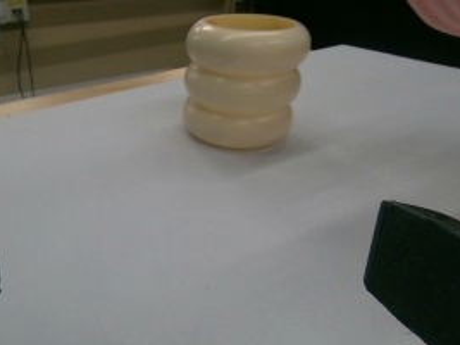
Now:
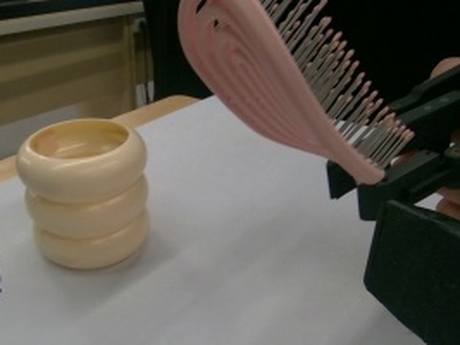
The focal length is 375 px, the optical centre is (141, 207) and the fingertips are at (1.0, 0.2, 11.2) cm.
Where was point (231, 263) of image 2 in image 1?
[370, 160]
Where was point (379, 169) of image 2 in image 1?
out of view
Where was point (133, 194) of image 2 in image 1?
[287, 81]
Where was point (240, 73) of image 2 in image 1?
out of view
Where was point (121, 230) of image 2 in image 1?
[267, 116]
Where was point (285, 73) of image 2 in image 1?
out of view
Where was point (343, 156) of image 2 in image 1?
out of view
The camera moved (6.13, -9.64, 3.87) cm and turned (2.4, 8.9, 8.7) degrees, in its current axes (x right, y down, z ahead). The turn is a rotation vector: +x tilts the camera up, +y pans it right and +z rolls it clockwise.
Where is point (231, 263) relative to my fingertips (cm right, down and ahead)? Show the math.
Match in image 1: (370, 160)
Lens distortion: small
With the camera's turn undone = (370, 160) rotated by (-2.4, -8.9, -8.7) degrees = (288, 152)
Disparity in y = 152 - 263 = -111 px
Pixels from centre = 152 - 207 = -55 px
Depth = (focal length × move down - pixels from centre × move ahead) / disparity = (375 × (-9.64) - (-55) × 3.87) / (-111) = (-3615 - (-212.85)) / (-111) = -3402.15 / (-111) = 30.7 cm
Right of the camera = (x - centre x) × depth / focal length = (231 - 141) × 30.7 / 375 = 7.4 cm
Down from the camera = (y - centre y) × depth / focal length = (263 - 207) × 30.7 / 375 = 4.6 cm
From the fingertips = (right, down, depth) - fingertips = (7.4, 4.6, 30.7) - (1.0, 0.2, 11.2) = (6.4, 4.4, 19.5) cm
Between the fingers? no
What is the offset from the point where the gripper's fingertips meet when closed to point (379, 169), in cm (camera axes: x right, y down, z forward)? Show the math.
Match in image 1: out of view, so can't triangulate
Depth ≈ 15.2 cm
Right of the camera ≈ 9.8 cm
Down from the camera ≈ -1.5 cm
From the fingertips = (right, down, depth) - fingertips = (9.8, -1.5, 15.2) - (1.0, 0.2, 11.2) = (8.8, -1.7, 4.0) cm
Between the fingers? no
